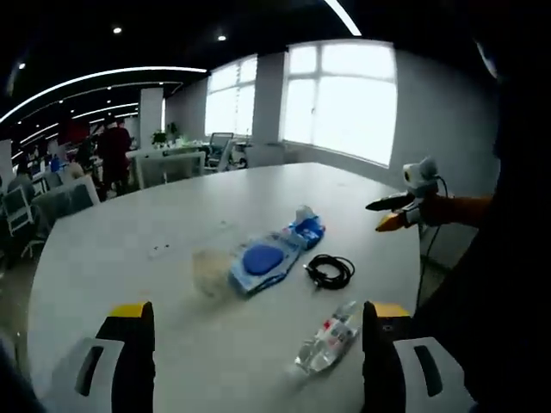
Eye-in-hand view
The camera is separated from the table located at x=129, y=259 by 38.2 centimetres.
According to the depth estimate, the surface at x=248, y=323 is 28.0 centimetres from the camera.
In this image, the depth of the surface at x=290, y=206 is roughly 70.9 centimetres.
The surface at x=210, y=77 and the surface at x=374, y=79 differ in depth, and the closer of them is the surface at x=374, y=79.
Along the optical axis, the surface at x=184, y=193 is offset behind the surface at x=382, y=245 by 30.0 centimetres.
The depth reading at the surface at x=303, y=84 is 230.9 centimetres.
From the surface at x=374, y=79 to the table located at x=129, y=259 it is 276.1 centimetres.
